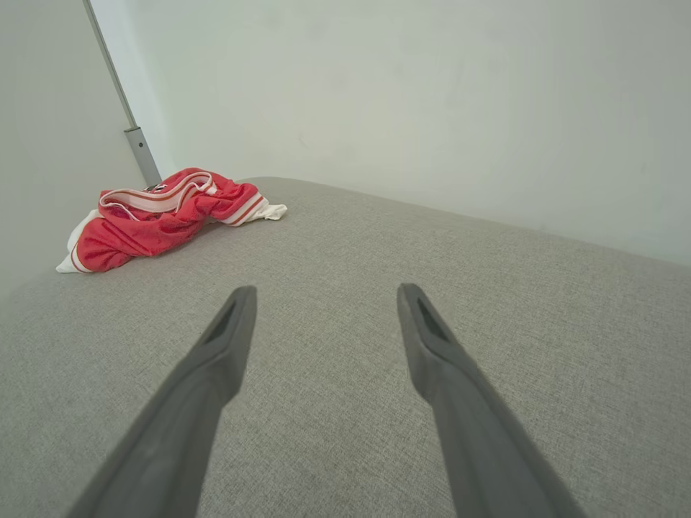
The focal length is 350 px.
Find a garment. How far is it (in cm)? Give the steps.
Pixel: (142, 221)
Edges: (67, 242), (254, 186)
Apparent size = sqrt((254 - 67)^2 + (242 - 186)^2) = 195 px
Physical size ≈ 22.4 cm
Depth = focal length * physical size / apparent size = 350 * 22.4 / 195 = 40.2 cm
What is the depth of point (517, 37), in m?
0.416
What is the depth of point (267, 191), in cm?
52.7
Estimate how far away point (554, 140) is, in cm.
44.5
